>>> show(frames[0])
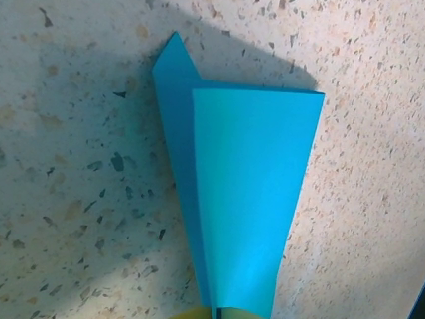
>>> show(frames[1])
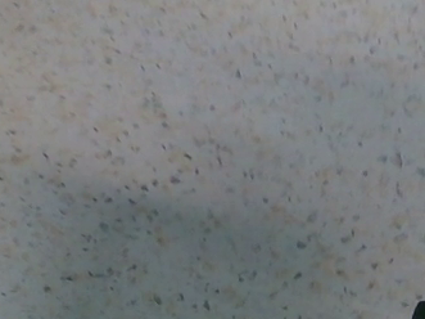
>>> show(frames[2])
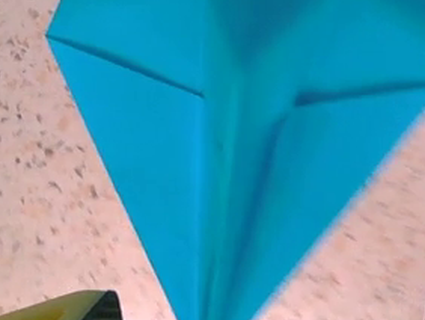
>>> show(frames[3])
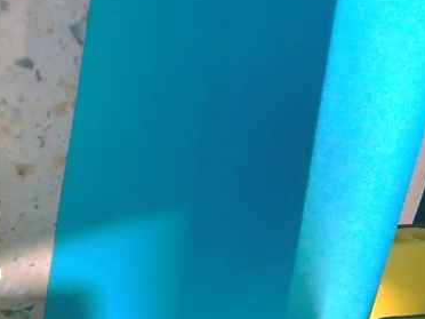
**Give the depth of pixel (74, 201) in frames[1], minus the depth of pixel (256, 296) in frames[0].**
4.3 cm

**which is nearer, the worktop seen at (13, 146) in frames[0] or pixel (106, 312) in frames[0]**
the worktop seen at (13, 146) in frames[0]

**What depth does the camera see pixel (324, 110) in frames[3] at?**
7.4 cm

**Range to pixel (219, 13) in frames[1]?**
24.2 cm

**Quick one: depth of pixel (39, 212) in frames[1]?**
19.3 cm

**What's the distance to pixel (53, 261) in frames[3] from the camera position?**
8.0 cm

